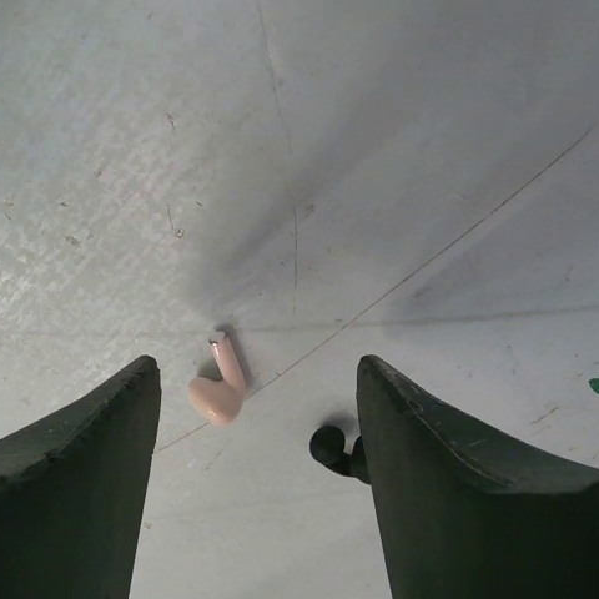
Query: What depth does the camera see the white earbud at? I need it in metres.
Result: 0.173 m
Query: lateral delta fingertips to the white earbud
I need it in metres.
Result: left by 0.012 m
